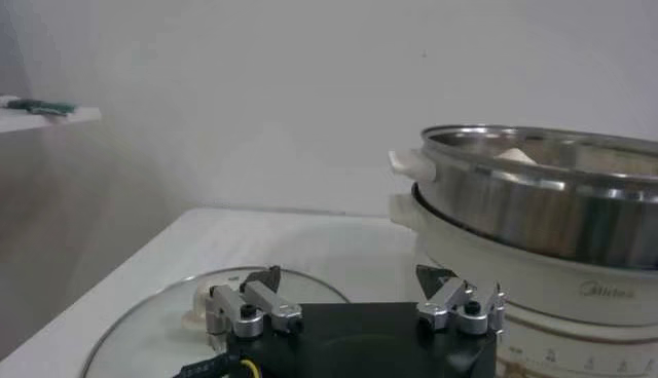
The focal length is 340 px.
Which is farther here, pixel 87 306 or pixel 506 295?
pixel 87 306

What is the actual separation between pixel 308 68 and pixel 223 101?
7.07 inches

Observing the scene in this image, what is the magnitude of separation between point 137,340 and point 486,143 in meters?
0.501

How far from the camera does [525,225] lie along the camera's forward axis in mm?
272

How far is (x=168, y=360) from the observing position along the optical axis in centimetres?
33.6

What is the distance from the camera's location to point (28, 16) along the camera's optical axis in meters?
0.630

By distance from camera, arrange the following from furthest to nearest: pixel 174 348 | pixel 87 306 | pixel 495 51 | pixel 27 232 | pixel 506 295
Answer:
pixel 27 232, pixel 495 51, pixel 87 306, pixel 174 348, pixel 506 295

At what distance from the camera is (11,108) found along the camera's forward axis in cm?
50.2

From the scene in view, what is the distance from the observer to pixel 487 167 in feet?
0.932

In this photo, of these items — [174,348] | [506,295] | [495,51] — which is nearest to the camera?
[506,295]

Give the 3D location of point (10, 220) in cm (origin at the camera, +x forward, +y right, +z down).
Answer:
(76.9, -73.9, 6.4)

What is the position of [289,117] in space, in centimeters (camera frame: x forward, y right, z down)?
(66.3, -8.4, -14.6)

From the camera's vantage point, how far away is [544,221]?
0.865 feet

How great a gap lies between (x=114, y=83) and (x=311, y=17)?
1.338 feet

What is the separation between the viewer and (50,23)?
2.070 feet

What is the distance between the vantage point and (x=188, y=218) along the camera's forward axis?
0.667 metres

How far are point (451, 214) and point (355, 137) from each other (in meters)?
0.371

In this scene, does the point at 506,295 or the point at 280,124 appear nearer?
the point at 506,295

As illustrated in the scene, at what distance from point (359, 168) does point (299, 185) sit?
0.128 meters

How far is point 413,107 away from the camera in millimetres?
643

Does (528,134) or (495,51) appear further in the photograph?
(495,51)

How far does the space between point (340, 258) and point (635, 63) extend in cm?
62.8

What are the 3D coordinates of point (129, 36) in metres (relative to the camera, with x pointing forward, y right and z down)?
(0.631, -0.384, -0.294)
